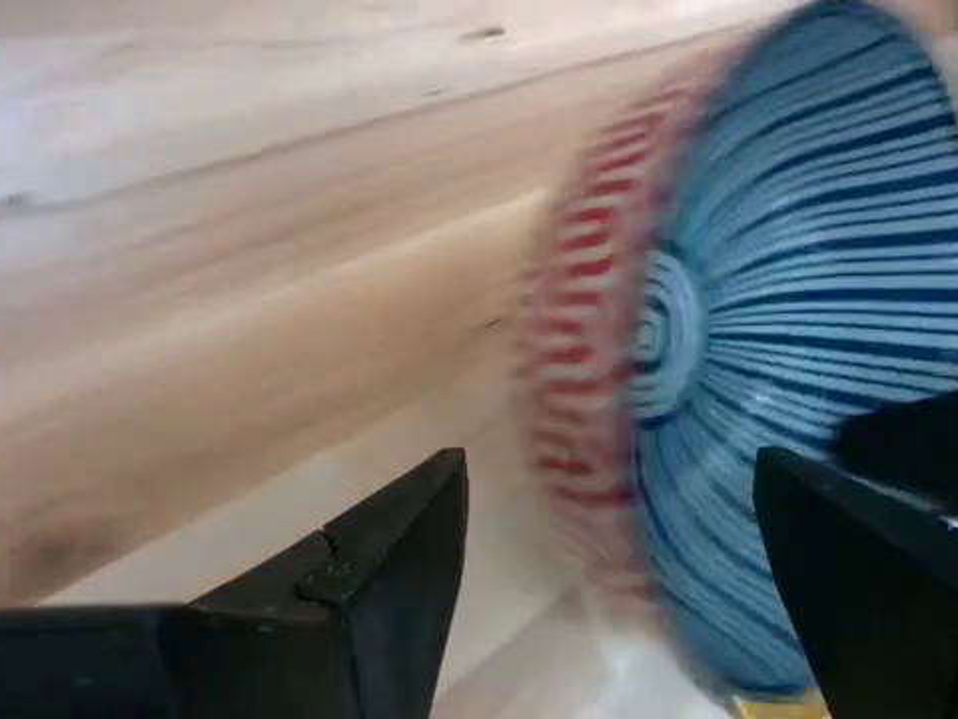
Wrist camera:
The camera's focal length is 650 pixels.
### Would a 50 mm advance of the TCP along its approach vector fall short of the striped bowl seen at (729, 368)?
Yes.

### How big is the sideways gap from the hand to the striped bowl seen at (729, 368), and which way? Answer in a sentence.
Measured sideways from the fingers, the position of the striped bowl seen at (729, 368) is 44 mm right.

